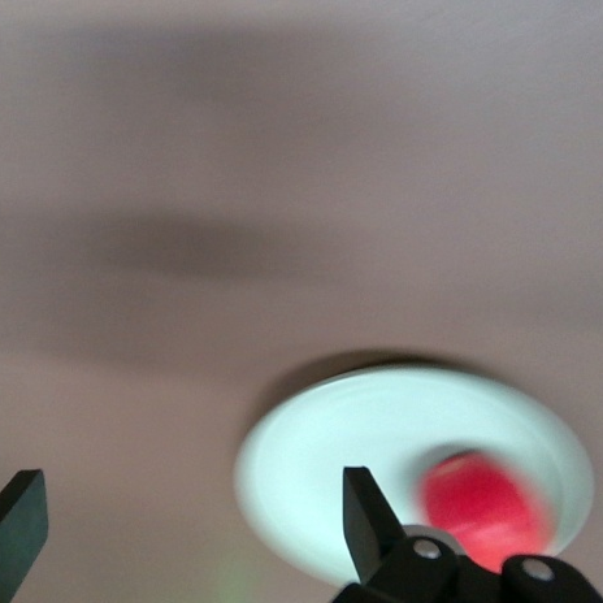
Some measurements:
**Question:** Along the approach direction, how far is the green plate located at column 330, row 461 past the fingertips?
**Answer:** 21.0 cm

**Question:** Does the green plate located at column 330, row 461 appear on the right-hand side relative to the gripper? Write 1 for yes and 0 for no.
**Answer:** 1

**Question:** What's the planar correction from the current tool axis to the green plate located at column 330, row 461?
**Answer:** right 9.1 cm, down 9.5 cm

